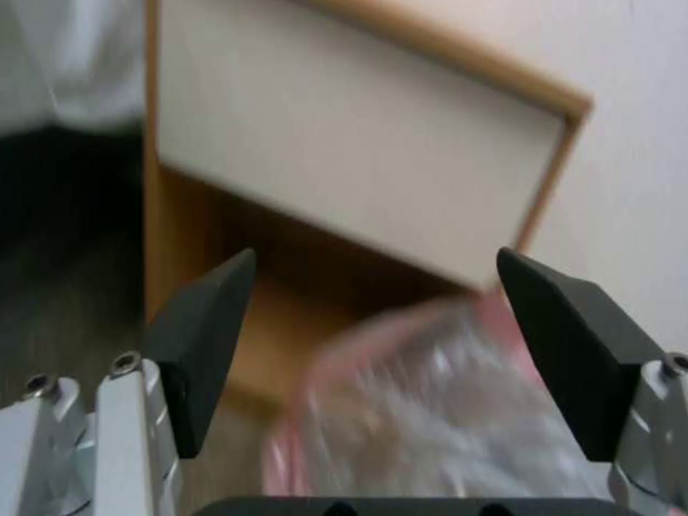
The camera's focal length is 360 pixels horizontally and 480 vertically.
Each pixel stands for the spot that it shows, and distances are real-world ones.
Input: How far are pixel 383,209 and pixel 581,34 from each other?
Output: 0.459 meters
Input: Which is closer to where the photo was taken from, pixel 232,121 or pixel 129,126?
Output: pixel 232,121
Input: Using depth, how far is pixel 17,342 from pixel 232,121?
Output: 0.402 meters
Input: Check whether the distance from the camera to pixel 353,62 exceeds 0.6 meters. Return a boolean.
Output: false
